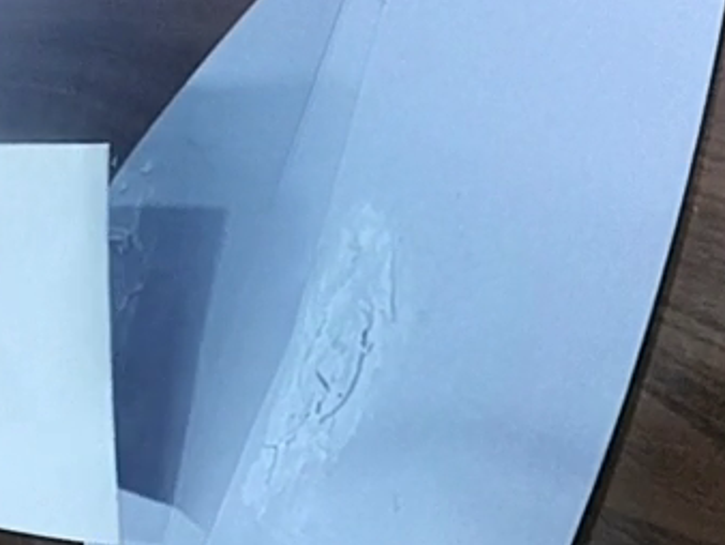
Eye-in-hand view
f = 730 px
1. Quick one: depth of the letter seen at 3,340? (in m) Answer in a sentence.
Measured from the camera, the letter seen at 3,340 is 0.166 m away.
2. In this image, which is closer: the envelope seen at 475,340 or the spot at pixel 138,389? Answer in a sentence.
Of the envelope seen at 475,340 and the spot at pixel 138,389, the shallower in depth is the envelope seen at 475,340.
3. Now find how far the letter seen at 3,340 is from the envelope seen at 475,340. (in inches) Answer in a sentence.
The distance of the envelope seen at 475,340 from the letter seen at 3,340 is about 4.5 in.
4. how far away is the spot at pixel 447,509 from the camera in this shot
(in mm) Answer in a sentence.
In camera coordinates, the spot at pixel 447,509 has a depth of 148 mm.
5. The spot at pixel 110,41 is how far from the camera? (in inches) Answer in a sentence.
From where the picture was taken, the spot at pixel 110,41 is about 11.6 in away.
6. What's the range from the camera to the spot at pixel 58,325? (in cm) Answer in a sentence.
The distance from the camera to the spot at pixel 58,325 is 16.5 cm.
